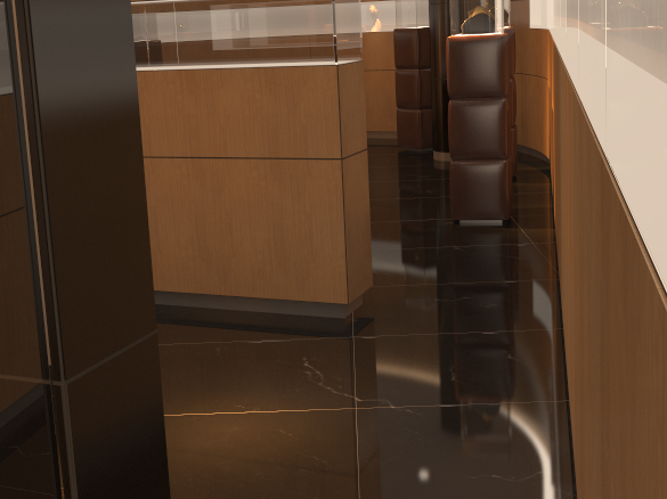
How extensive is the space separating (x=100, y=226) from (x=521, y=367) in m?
3.00

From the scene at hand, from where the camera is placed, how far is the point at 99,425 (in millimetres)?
2432

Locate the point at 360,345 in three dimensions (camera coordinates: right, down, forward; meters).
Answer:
(0.14, 0.50, 5.35)

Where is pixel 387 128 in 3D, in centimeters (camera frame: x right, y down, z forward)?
(73, -165, 1369)

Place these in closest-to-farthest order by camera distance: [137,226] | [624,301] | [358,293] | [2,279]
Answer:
[624,301], [2,279], [137,226], [358,293]

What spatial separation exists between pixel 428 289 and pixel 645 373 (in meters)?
5.22

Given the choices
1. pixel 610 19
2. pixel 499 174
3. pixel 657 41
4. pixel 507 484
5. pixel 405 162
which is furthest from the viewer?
pixel 405 162

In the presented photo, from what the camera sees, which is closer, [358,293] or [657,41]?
[657,41]

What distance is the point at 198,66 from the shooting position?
5.75 meters

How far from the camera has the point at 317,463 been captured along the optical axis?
13.1 ft

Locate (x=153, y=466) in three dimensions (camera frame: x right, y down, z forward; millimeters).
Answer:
(-472, 567, 2670)

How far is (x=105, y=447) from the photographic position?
246 centimetres

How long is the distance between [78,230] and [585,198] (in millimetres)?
1235

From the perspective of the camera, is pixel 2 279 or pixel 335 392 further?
pixel 335 392

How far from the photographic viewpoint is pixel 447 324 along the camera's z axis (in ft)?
18.5

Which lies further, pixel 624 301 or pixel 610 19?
pixel 610 19

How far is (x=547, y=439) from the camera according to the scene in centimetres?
413

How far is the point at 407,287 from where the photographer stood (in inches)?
252

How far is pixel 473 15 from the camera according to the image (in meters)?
7.79

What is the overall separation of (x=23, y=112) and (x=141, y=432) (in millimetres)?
908

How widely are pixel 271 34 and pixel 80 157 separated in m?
3.39

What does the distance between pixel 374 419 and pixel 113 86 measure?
7.83 ft

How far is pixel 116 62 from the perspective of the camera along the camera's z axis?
2416 millimetres
